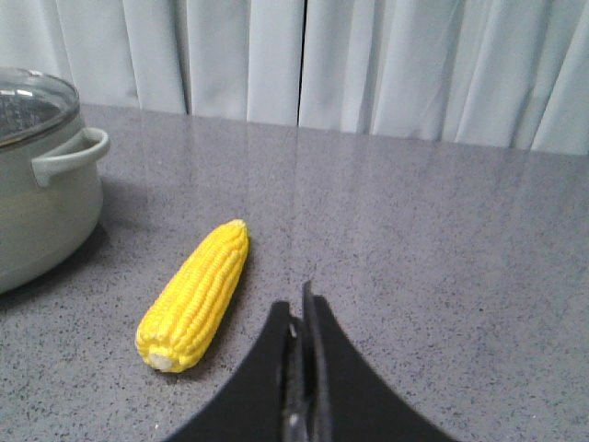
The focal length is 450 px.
Q: Need to know the nearer one: the spot at (x=86, y=216) or the spot at (x=251, y=112).
A. the spot at (x=86, y=216) B. the spot at (x=251, y=112)
A: A
Q: Need to know the nearer one: the spot at (x=354, y=119) or the spot at (x=299, y=200).
A. the spot at (x=299, y=200) B. the spot at (x=354, y=119)
A: A
Q: Need to know the nearer one: the spot at (x=553, y=372) or the spot at (x=538, y=28).
A. the spot at (x=553, y=372) B. the spot at (x=538, y=28)
A: A
Q: Camera-to-spot at (x=371, y=237) range?
A. 32 cm B. 50 cm
A: B
Q: Distance of the spot at (x=251, y=112) relative to the spot at (x=553, y=372)?
A. 59 cm B. 7 cm C. 15 cm D. 29 cm
A: A
